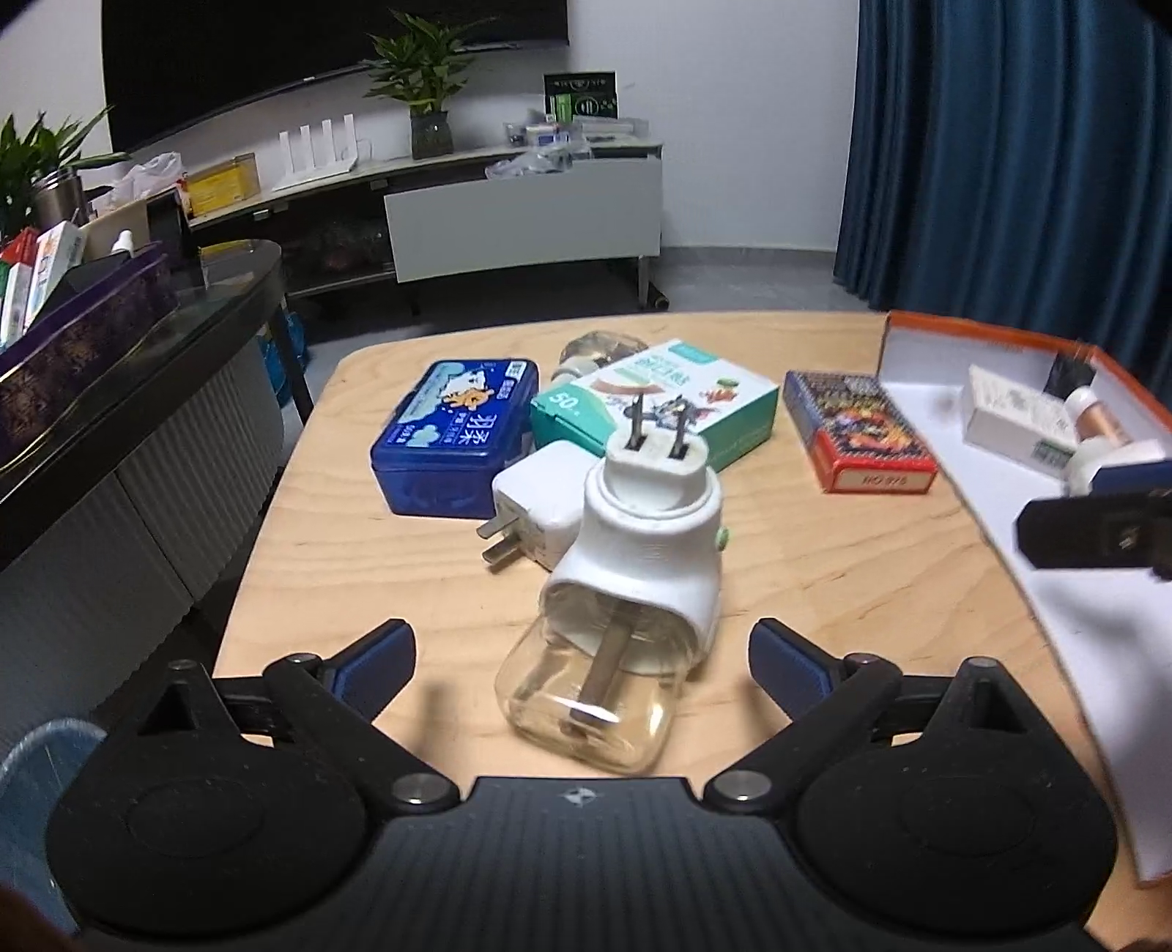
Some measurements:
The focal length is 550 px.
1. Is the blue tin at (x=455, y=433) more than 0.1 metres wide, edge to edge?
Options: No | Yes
No
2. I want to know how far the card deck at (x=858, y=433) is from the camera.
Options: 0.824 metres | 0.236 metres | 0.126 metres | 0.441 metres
0.236 metres
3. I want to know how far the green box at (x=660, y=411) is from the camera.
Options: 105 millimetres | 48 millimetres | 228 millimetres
228 millimetres
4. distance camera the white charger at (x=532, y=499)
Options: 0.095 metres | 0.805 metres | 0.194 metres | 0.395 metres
0.194 metres
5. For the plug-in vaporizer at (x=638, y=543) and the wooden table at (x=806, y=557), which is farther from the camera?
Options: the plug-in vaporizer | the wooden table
the wooden table
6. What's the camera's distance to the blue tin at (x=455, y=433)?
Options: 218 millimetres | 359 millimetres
218 millimetres
